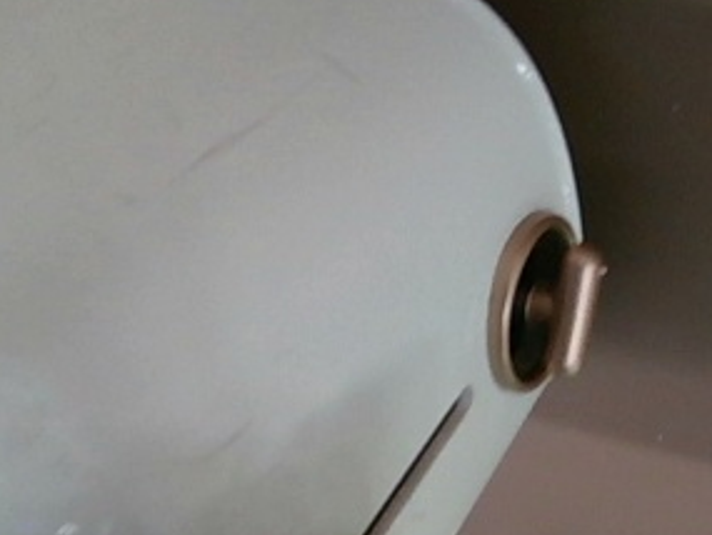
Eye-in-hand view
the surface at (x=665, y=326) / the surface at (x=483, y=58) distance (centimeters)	9.7
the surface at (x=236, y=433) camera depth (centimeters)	14.5
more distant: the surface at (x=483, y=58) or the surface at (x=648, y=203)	surface at (x=648, y=203)
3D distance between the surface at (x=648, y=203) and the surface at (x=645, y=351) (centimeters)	5.0
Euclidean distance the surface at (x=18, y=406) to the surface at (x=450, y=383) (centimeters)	8.3
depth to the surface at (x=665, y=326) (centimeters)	25.0
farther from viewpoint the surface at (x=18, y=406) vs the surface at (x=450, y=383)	surface at (x=450, y=383)
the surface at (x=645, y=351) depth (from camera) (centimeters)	26.1
